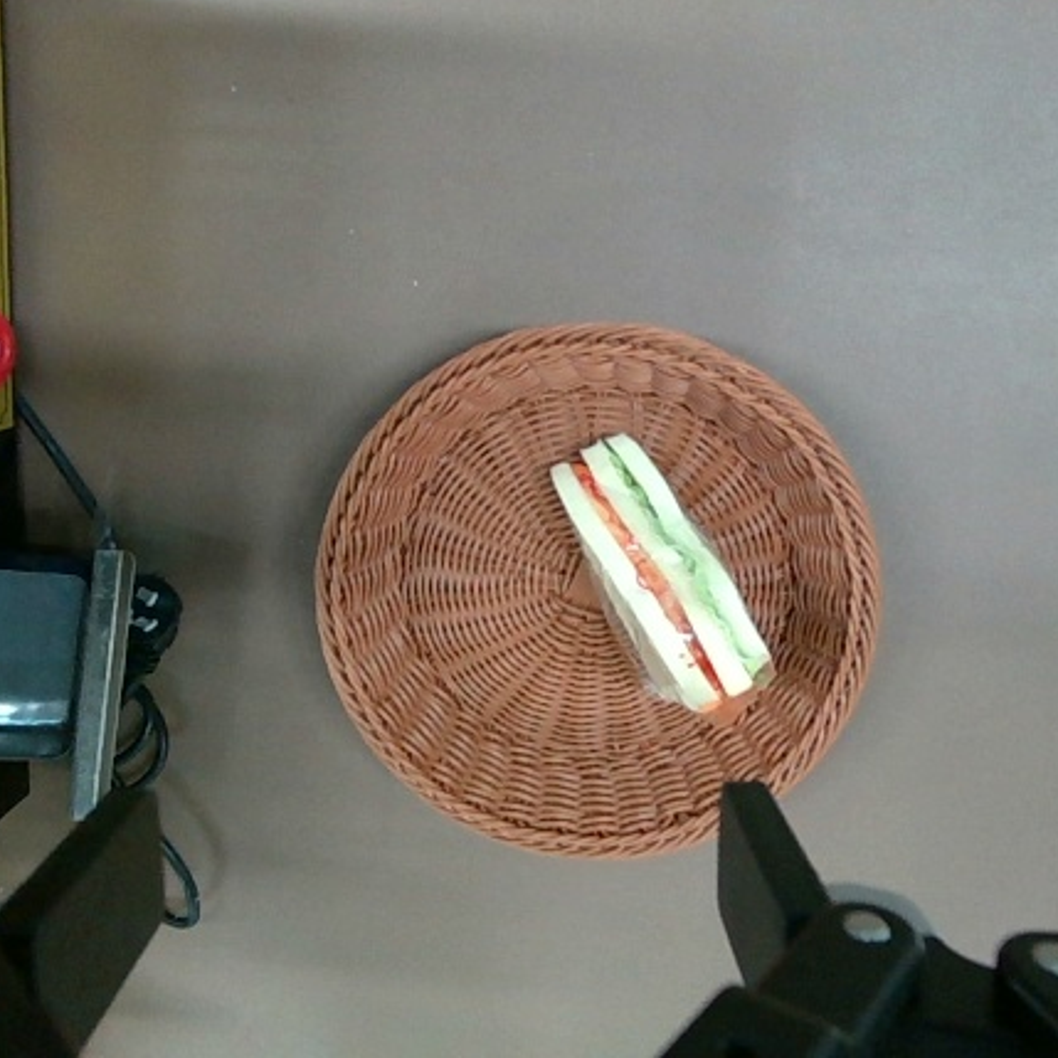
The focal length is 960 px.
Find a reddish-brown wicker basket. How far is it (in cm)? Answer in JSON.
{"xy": [479, 669], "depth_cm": 54.7}
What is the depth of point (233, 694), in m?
0.573
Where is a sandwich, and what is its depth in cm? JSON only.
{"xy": [672, 595], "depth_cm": 44.6}
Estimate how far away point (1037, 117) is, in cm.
48.9
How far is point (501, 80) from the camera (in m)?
0.495
